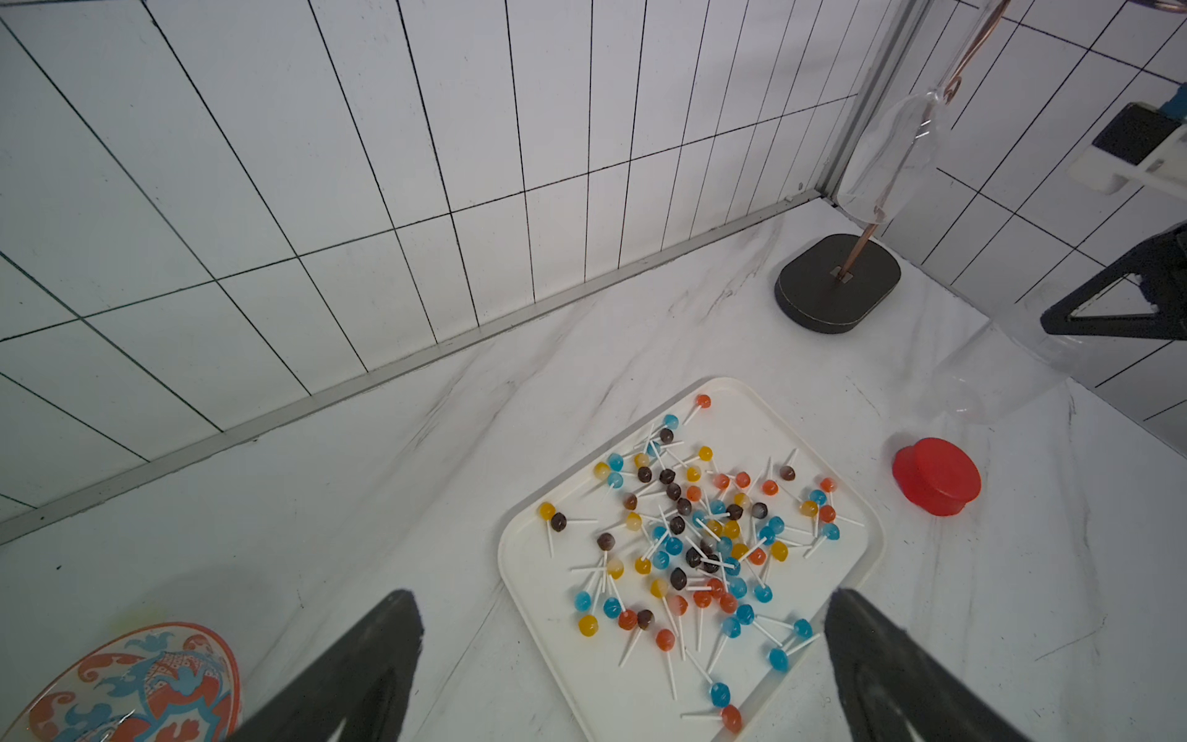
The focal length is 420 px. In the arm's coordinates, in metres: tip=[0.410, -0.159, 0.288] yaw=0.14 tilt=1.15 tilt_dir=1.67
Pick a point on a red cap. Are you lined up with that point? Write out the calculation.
Red cap: at (937, 475)
Going straight down, the gripper lands at: (581, 691)
Offset right in the picture ≈ 0.333 m
Offset up in the picture ≈ 0.159 m
Picture right, in the arm's axes = (cos(yaw), sin(yaw)) = (cos(0.14), sin(0.14)) = (0.990, 0.140)
Picture up, in the arm's axes = (-sin(yaw), cos(yaw)) = (-0.140, 0.990)
Move = offset right × picture right + offset up × picture up = 0.333 × (0.990, 0.140) + 0.159 × (-0.140, 0.990) = (0.307, 0.204) m
Target = tip + move = (0.410, -0.159) + (0.307, 0.204) = (0.717, 0.045) m
Length of the move = √(0.307² + 0.204²) = 0.369 m
Lined up (within 0.02 m)? 0.369 ≥ 0.02, so no
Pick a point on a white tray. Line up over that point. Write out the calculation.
White tray: at (624, 707)
Going straight down, the gripper lands at: (581, 691)
Offset right in the picture ≈ 0.031 m
Offset up in the picture ≈ -0.008 m
Picture right, in the arm's axes = (cos(yaw), sin(yaw)) = (cos(0.14), sin(0.14)) = (0.990, 0.140)
Picture up, in the arm's axes = (-sin(yaw), cos(yaw)) = (-0.140, 0.990)
Move = offset right × picture right + offset up × picture up = 0.031 × (0.990, 0.140) + (-0.008) × (-0.140, 0.990) = (0.032, -0.004) m
Target = tip + move = (0.410, -0.159) + (0.032, -0.004) = (0.442, -0.163) m
Length of the move = √(0.032² + (-0.004)²) = 0.032 m
Lined up before moving (within 0.02 m)? 0.032 ≥ 0.02, so no
